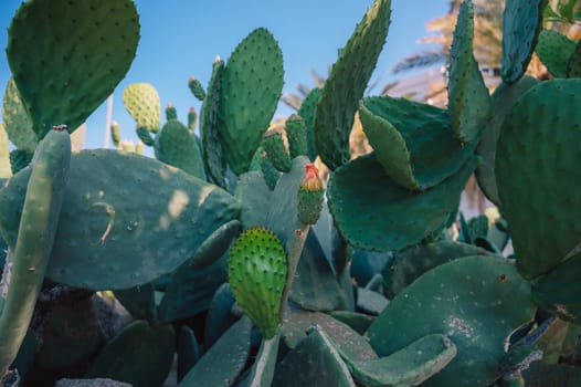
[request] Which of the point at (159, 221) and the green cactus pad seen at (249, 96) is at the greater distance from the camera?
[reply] the green cactus pad seen at (249, 96)
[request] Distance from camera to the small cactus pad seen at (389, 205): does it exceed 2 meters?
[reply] nope
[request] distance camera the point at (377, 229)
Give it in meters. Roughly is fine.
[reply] 1.3 meters
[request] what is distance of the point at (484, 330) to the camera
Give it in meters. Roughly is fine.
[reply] 1.2 meters
